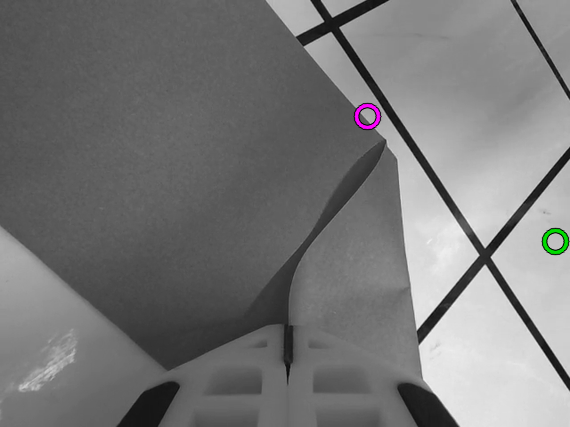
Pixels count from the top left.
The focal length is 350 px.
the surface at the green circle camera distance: 0.15 metres.
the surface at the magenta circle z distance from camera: 0.12 metres.
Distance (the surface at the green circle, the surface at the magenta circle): 0.10 metres.
